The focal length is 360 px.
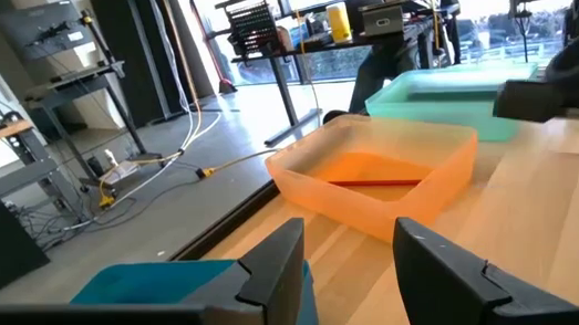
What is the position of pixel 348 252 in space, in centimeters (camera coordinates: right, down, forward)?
(7.0, 10.7, 41.8)

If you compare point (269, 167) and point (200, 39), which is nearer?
point (269, 167)

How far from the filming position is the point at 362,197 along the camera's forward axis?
393 millimetres

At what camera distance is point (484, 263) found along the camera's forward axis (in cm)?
7.1

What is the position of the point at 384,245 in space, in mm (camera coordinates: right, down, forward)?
(111, 98, 408)

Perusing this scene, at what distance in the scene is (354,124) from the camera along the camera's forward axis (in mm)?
633

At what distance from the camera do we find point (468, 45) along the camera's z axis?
9.734ft

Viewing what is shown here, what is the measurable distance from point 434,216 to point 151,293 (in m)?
0.343

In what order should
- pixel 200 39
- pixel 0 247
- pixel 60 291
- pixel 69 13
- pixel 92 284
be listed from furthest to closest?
pixel 200 39
pixel 69 13
pixel 0 247
pixel 60 291
pixel 92 284

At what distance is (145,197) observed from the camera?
312.8 cm

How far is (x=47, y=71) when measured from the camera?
3323mm

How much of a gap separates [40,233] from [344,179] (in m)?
3.237

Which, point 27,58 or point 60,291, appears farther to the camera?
point 27,58

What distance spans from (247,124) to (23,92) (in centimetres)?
207.8

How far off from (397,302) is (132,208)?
9.904 feet

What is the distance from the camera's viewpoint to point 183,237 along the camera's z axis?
2317 millimetres

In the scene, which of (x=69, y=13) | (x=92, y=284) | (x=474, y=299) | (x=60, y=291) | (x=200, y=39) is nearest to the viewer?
(x=474, y=299)

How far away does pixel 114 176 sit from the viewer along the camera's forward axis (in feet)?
11.513

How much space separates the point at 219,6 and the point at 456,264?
2980 mm

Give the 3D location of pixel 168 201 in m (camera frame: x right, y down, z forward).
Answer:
(-0.945, 0.312, 2.882)

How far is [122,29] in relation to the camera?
4.601 m

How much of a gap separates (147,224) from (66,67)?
1771 millimetres

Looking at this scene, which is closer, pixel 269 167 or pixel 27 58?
pixel 269 167
